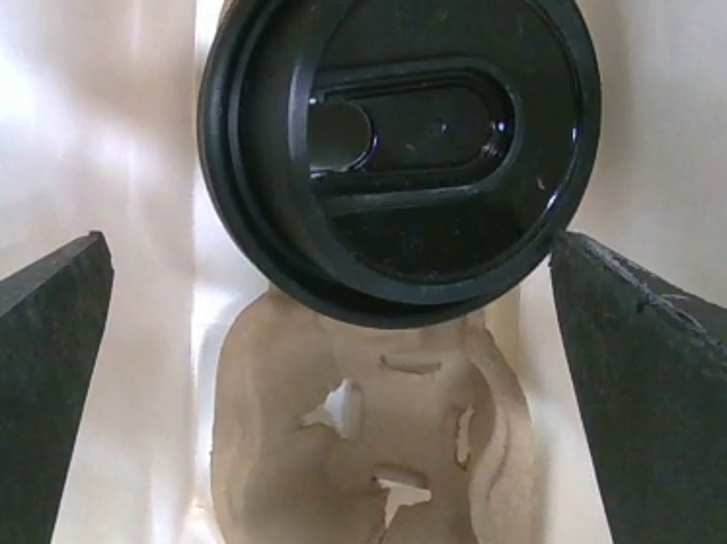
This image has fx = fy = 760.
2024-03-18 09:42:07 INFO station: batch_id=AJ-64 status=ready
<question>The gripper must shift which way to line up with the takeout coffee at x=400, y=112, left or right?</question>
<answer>right</answer>
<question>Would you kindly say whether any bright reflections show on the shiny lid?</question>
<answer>Yes, small bright highlights show on the lid's glossy surface.</answer>
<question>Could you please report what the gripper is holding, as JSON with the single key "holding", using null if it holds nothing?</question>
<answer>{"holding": null}</answer>
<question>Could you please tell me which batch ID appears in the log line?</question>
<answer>The batch ID in the log line is AJ-64.</answer>
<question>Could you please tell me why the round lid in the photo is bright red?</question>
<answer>It's black, not red.</answer>
